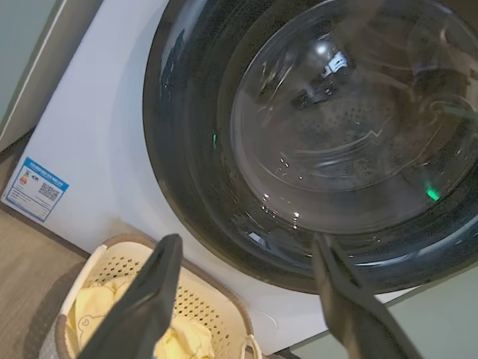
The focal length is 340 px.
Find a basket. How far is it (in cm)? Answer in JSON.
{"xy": [208, 303], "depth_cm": 59.4}
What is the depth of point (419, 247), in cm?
45.2
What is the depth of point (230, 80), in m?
0.38
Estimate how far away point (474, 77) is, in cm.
35.9
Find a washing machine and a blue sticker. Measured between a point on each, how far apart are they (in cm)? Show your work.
Washing machine: pixel (397, 102), depth ≈ 39.6 cm
Blue sticker: pixel (37, 189), depth ≈ 51.0 cm
Gap across the image ≈ 50.7 cm
Depth gap = 51.0 - 39.6 = 11.4 cm
Straight-line distance = sqrt(gap across the image^2 + depth gap^2) = sqrt(50.7^2 + 11.4^2) = 52.0 cm
